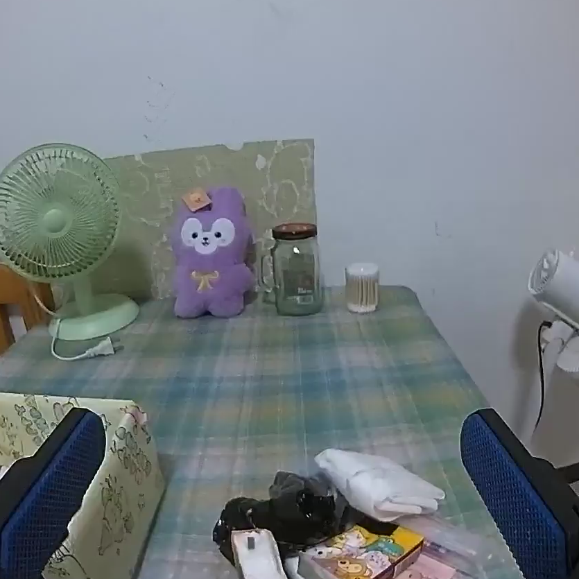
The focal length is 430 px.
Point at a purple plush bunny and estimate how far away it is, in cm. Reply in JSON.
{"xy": [211, 240], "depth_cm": 70.5}
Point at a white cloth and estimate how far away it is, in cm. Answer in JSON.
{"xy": [376, 487], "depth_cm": 26.5}
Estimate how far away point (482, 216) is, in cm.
76.9
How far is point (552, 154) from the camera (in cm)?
72.1
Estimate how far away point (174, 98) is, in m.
0.70
